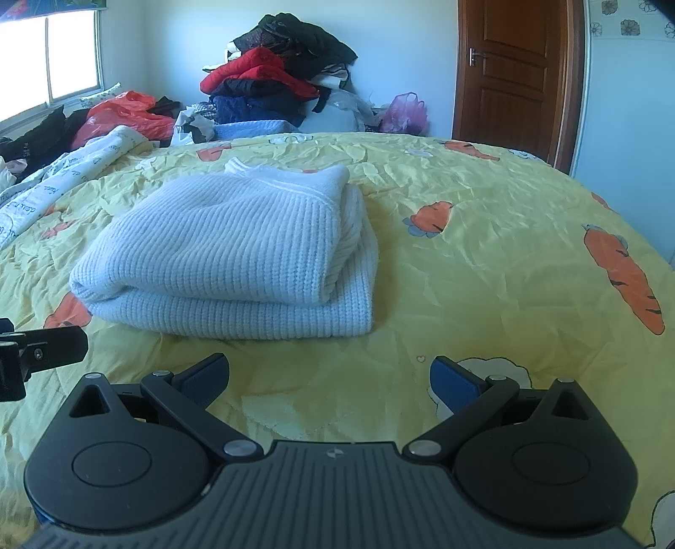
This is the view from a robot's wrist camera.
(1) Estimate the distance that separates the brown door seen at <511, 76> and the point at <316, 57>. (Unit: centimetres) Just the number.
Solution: 142.7
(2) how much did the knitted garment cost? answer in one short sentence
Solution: i can't tell its price from the photo.
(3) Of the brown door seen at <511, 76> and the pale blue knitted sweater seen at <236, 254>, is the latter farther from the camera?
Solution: no
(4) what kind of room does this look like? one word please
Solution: bedroom
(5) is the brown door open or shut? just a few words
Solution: it looks shut
